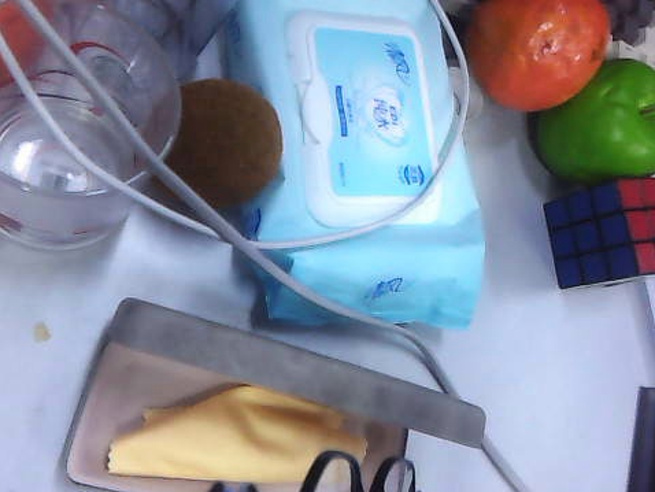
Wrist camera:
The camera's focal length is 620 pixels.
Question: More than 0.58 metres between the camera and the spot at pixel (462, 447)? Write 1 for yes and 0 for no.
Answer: 0

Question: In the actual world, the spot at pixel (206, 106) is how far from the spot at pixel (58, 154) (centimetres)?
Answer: 6.5 centimetres.

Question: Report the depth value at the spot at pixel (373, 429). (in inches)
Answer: 12.9 inches.

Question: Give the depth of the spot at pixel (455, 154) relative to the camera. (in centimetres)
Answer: 34.6 centimetres.

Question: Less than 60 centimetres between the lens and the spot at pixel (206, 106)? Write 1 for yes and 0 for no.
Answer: 1

